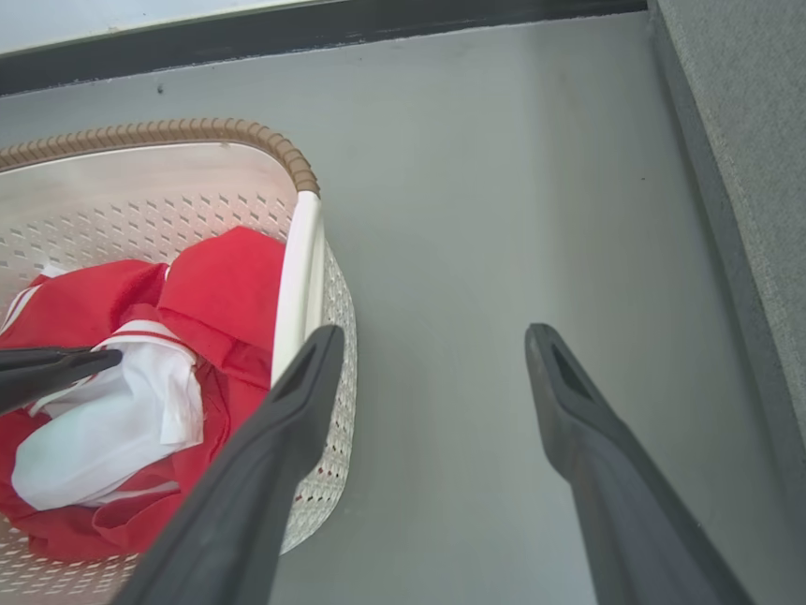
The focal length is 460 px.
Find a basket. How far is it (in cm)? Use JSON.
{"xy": [102, 195], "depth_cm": 27.9}
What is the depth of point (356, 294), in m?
0.356
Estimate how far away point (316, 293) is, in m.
0.191
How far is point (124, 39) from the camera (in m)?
0.467
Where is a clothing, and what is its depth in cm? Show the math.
Position in the image: (202, 305)
Opposite edges: (13, 524), (221, 235)
Size in the image = sqrt((221 - 13)**2 + (524 - 235)**2) = 356 px
Real size ~ 21.6 cm
Distance from the camera = focal length * real size / size in the image = 460 * 21.6 / 356 = 27.9 cm
